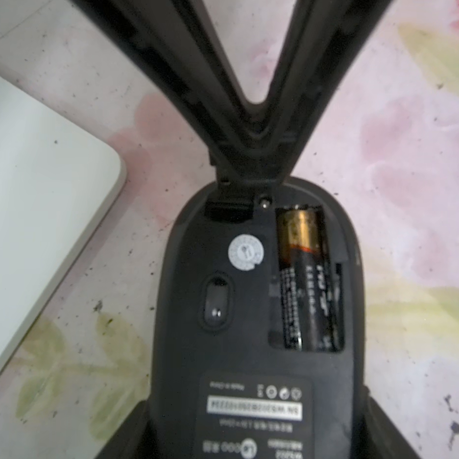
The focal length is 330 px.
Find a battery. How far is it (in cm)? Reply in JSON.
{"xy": [303, 266], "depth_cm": 9.4}
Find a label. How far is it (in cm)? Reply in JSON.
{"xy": [254, 411], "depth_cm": 8.0}
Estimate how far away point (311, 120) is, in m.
0.074
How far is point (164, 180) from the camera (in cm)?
13.7
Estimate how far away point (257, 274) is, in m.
0.092
